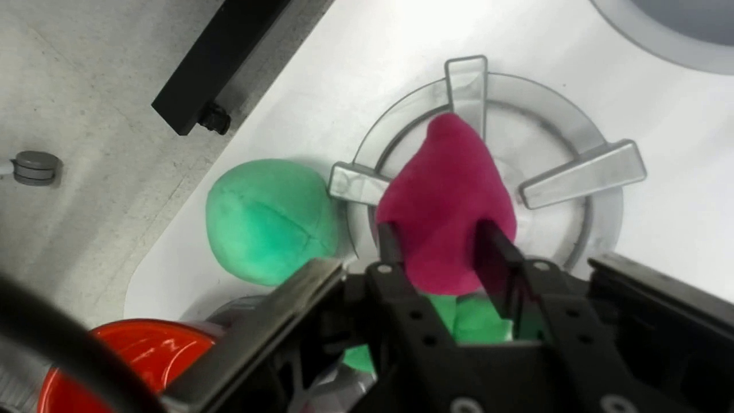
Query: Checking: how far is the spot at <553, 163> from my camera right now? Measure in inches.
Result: 7.8in.
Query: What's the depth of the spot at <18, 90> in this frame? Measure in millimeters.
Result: 851mm.
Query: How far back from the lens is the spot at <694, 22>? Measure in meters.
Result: 0.181m.
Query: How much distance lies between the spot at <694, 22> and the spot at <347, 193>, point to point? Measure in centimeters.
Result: 16.9cm.
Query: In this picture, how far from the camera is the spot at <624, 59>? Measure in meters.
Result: 0.192m.
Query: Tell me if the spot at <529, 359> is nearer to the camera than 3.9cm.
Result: No.
